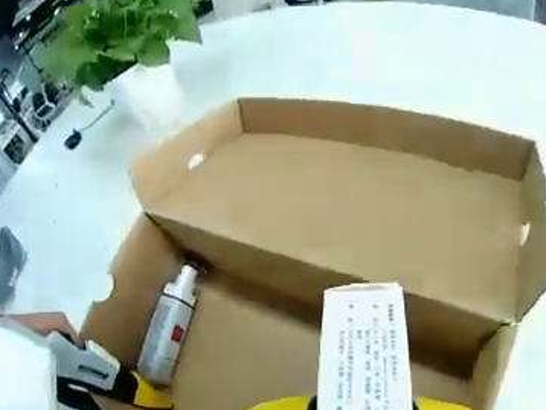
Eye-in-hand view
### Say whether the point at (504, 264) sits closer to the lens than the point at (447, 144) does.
yes

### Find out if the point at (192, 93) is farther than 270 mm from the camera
yes

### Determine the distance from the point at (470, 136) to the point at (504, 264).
approximately 117 mm

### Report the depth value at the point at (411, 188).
approximately 219 mm

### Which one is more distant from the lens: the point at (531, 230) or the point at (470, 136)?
the point at (470, 136)

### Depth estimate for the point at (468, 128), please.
approximately 215 mm

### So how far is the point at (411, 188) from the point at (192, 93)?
approximately 548 mm

